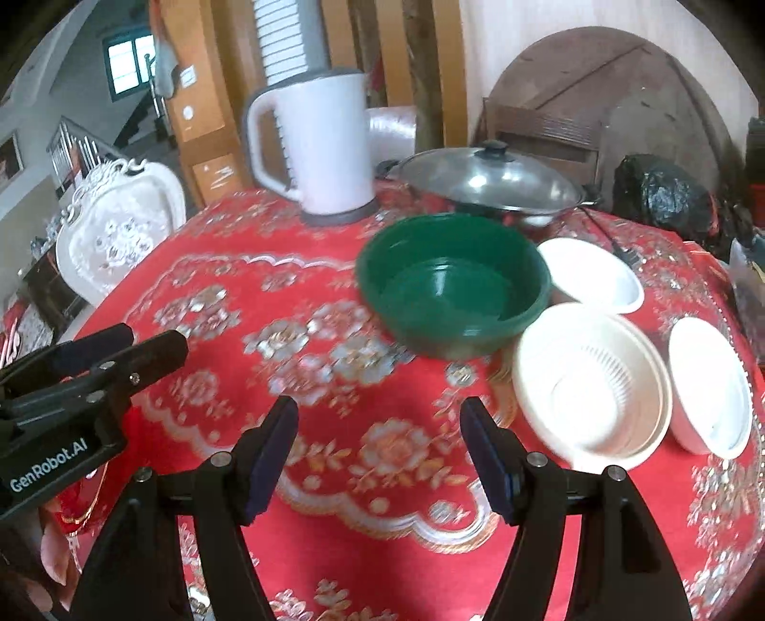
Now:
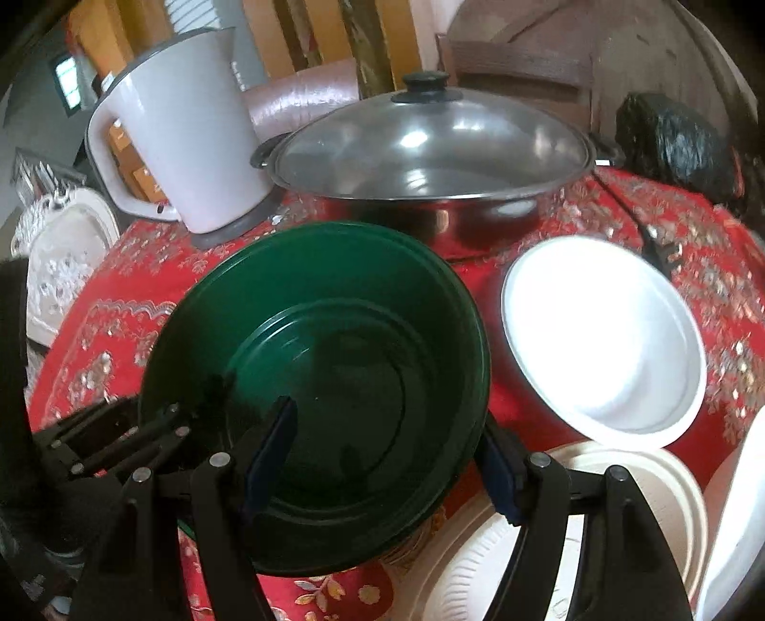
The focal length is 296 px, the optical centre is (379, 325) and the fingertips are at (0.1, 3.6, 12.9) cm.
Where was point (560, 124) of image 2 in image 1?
[567, 181]
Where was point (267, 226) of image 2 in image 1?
[373, 220]
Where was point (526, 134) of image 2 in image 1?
[547, 185]
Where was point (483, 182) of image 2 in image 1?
[521, 204]
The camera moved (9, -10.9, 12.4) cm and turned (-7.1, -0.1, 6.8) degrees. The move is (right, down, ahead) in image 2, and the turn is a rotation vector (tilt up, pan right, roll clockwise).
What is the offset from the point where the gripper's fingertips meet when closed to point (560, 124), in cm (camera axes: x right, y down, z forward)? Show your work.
Same point in image 1: (567, 181)
Lens distortion: too large to triangulate
Estimated depth ≈ 17.6 cm
Right of the camera ≈ 15.8 cm
Down from the camera ≈ -17.5 cm
From the fingertips = (right, down, depth) − fingertips = (15.8, -17.5, 17.6) − (0.1, 3.6, 12.9) = (15.7, -21.1, 4.7) cm
Would the fingertips close on that exact spot? no
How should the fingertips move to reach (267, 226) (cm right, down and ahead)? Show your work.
Same point in image 1: (373, 220)
Lens distortion: too large to triangulate
Estimated depth ≈ 29.3 cm
Right of the camera ≈ -12.1 cm
Down from the camera ≈ -10.7 cm
From the fingertips = (right, down, depth) − fingertips = (-12.1, -10.7, 29.3) − (0.1, 3.6, 12.9) = (-12.2, -14.3, 16.4) cm
Would the fingertips close on that exact spot? no
